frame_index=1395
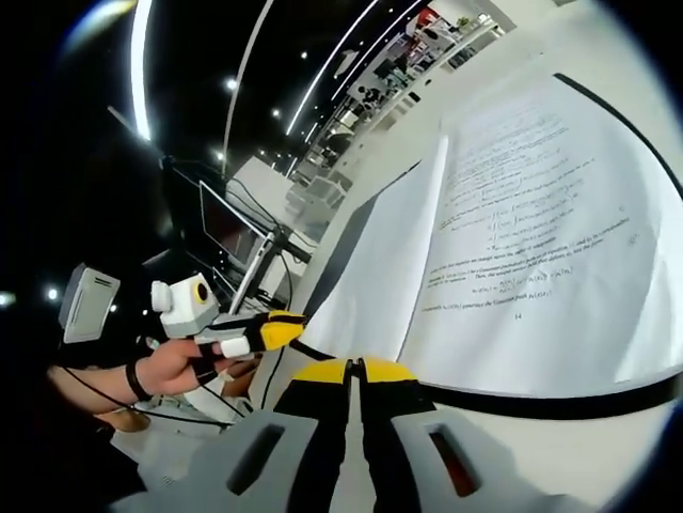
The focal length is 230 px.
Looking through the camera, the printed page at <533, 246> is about nine centimetres away.
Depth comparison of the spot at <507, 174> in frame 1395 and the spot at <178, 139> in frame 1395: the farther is the spot at <178, 139> in frame 1395.
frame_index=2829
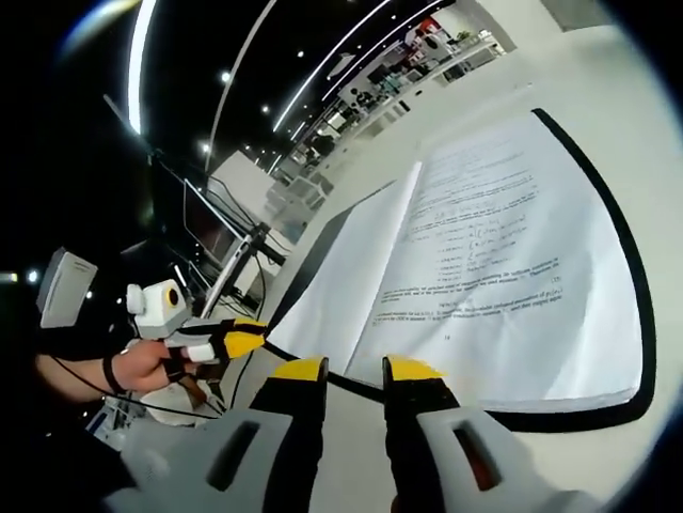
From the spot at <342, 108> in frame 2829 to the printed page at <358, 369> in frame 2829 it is five hundred forty-nine centimetres.
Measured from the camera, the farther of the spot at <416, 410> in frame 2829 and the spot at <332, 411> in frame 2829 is the spot at <332, 411> in frame 2829.
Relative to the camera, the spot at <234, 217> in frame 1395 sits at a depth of fifty-two centimetres.
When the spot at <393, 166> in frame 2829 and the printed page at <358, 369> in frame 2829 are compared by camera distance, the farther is the spot at <393, 166> in frame 2829.
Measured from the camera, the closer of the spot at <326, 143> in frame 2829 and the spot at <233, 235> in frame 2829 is the spot at <233, 235> in frame 2829.
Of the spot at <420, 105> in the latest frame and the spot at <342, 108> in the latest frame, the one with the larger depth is the spot at <342, 108> in the latest frame.
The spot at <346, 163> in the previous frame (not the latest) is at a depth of two hundred seventy-two centimetres.
